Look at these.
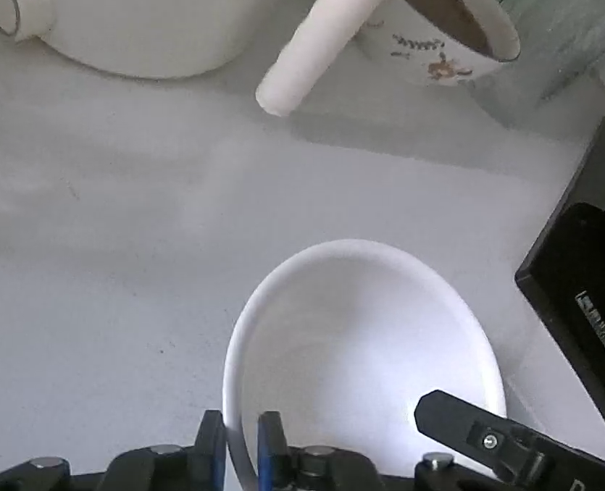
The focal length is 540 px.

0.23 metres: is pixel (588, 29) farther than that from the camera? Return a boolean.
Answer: true
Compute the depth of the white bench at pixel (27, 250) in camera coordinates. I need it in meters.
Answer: 0.224
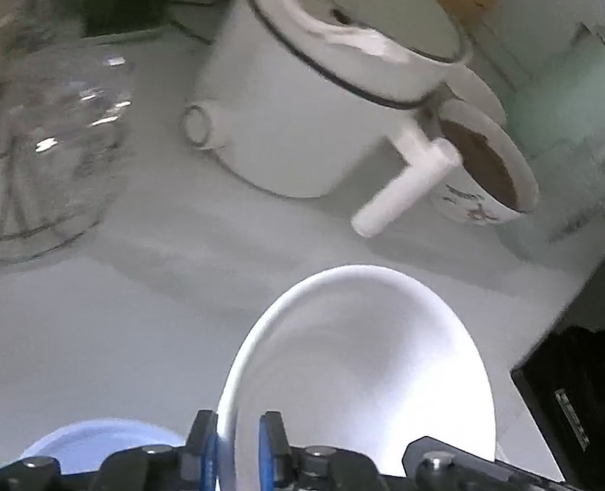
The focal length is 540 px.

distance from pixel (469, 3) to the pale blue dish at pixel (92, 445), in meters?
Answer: 0.924
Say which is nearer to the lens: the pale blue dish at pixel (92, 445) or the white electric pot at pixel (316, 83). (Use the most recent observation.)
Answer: pale blue dish
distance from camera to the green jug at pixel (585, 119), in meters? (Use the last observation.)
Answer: 0.617
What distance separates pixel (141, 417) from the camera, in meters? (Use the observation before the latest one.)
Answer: 0.217
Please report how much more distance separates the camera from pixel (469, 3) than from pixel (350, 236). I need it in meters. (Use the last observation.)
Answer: 0.402
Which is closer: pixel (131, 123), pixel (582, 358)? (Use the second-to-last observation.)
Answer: pixel (131, 123)
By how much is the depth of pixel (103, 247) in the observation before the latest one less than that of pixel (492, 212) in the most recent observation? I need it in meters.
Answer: 0.276
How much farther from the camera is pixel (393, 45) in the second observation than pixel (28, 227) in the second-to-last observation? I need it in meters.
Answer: 0.094
